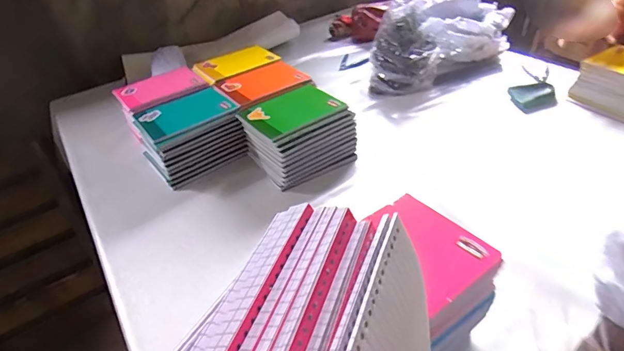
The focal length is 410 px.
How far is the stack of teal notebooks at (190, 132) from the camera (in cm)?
96.7
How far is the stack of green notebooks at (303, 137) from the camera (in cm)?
92.7
